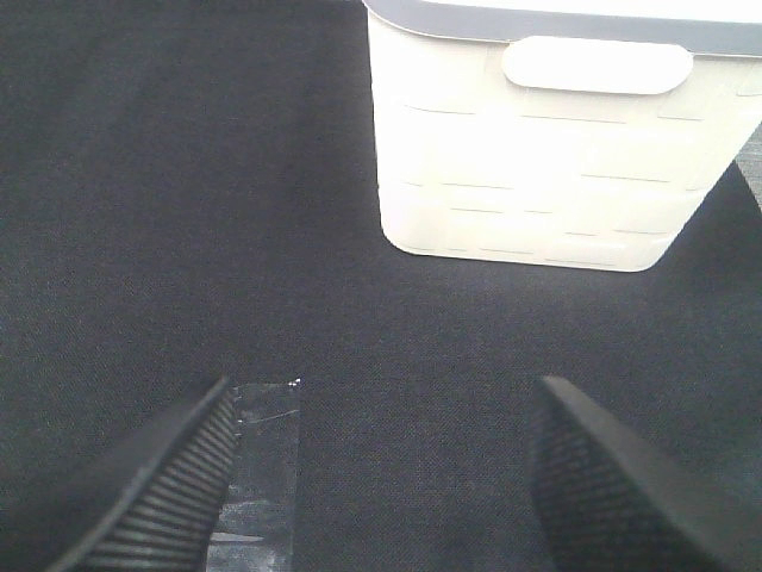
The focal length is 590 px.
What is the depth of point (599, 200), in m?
0.373
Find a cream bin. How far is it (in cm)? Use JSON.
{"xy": [536, 143], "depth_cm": 33.3}
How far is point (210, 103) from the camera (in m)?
0.559
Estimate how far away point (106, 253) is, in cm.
44.6
